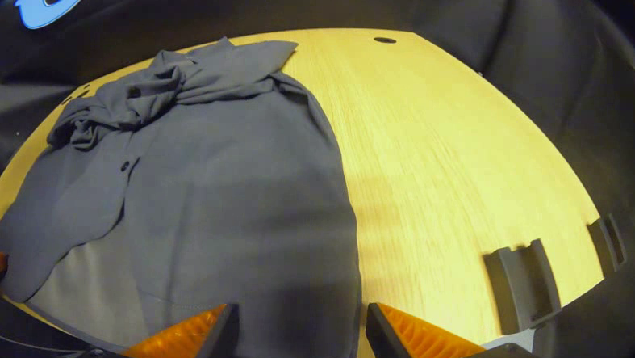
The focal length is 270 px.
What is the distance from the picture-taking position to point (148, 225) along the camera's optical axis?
7.10 inches

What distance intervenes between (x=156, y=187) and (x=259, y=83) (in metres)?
0.197

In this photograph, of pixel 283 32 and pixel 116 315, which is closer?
pixel 116 315

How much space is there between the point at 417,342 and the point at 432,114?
0.935 feet

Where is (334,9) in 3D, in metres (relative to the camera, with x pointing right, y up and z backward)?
(0.055, 0.511, -0.545)

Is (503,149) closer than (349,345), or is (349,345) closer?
(349,345)

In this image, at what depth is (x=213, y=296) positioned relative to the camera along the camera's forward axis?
0.141m

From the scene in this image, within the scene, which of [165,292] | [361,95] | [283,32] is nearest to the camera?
[165,292]

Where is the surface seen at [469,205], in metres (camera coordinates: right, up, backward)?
(0.131, -0.023, -0.193)

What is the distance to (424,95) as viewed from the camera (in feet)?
1.067

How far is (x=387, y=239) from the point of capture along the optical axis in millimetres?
175

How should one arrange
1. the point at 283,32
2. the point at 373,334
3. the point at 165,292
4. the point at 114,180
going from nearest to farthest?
the point at 373,334
the point at 165,292
the point at 114,180
the point at 283,32

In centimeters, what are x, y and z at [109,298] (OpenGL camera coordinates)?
(-16.2, -10.2, -13.1)

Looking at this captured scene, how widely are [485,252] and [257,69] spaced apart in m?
0.362

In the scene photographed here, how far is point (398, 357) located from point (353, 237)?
4.01 inches

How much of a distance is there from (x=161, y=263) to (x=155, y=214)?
0.054 metres

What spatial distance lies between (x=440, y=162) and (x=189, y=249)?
23.4 centimetres

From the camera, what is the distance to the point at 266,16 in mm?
546

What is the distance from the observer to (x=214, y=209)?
0.192 metres

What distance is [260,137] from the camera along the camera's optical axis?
0.254 metres

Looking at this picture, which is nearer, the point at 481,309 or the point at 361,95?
the point at 481,309

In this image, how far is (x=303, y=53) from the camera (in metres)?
0.454

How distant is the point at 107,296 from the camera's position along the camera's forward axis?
0.434 feet
